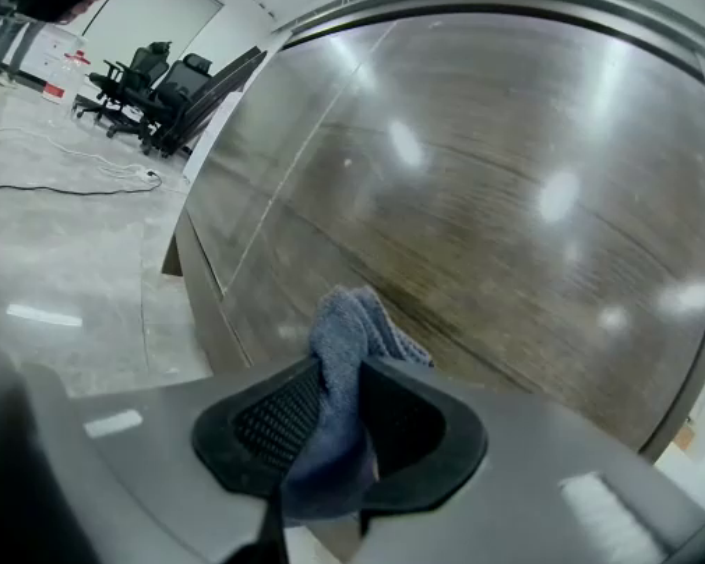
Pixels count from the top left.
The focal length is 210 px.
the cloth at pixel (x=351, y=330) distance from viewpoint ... 11.1cm
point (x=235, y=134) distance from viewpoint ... 31.6cm
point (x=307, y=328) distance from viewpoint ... 16.2cm
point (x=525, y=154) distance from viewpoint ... 9.1cm
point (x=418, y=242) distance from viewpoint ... 12.4cm
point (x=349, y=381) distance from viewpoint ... 10.4cm
